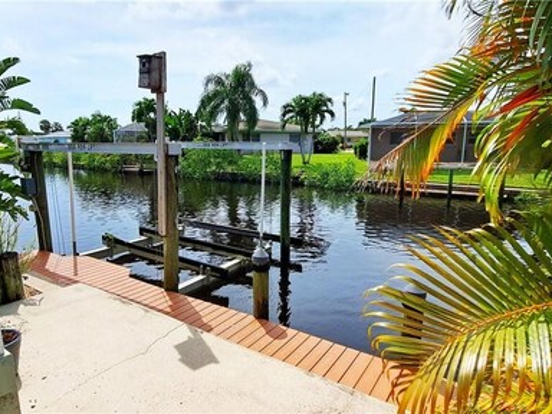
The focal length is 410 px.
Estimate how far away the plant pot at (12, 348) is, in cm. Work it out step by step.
Opposite edges: (9, 328), (17, 370)
Real span ≈ 30.7 cm
Apparent span = √((17 - 9)² + (370 - 328)²) = 43 px
Depth = focal length × real span / apparent span = 410 × 30.7 / 43 = 292.7 cm
